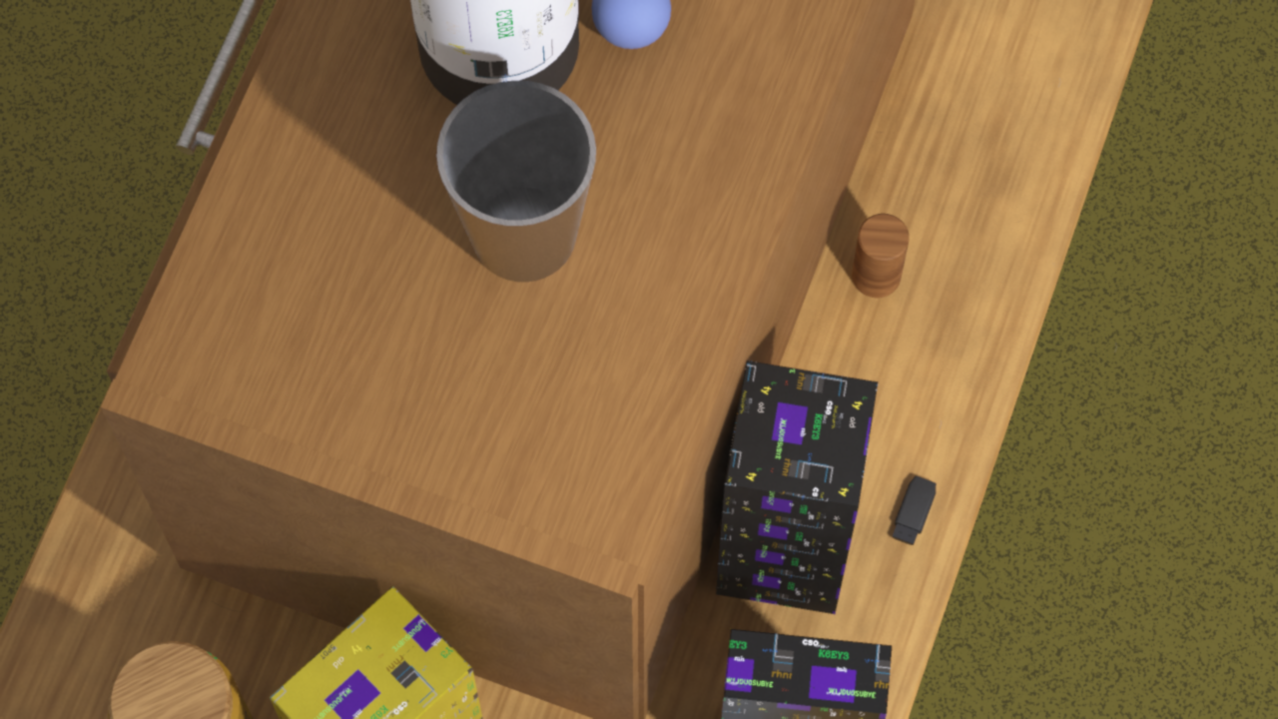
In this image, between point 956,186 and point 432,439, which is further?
point 956,186

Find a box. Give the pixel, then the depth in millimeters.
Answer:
(794, 485), 1674 millimeters

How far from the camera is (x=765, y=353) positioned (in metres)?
1.803

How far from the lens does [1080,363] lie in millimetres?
2939

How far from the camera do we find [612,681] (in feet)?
5.746

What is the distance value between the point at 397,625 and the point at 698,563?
220mm

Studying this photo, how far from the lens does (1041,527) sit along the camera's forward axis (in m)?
2.883

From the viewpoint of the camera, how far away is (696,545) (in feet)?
5.880

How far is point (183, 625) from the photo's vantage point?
1875mm

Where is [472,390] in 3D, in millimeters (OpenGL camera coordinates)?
(-87, -16, -1613)

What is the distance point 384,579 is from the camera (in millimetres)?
1727

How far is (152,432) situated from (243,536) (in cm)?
15.3

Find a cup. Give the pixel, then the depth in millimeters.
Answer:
(518, 175), 1636 millimeters

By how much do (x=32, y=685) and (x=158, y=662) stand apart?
17.8 cm

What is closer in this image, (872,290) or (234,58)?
(234,58)

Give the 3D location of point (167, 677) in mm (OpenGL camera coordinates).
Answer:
(-262, -177, -1714)

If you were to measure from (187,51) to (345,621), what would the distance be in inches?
51.63

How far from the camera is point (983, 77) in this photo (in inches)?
78.81

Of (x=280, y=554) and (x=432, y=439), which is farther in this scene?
(x=280, y=554)
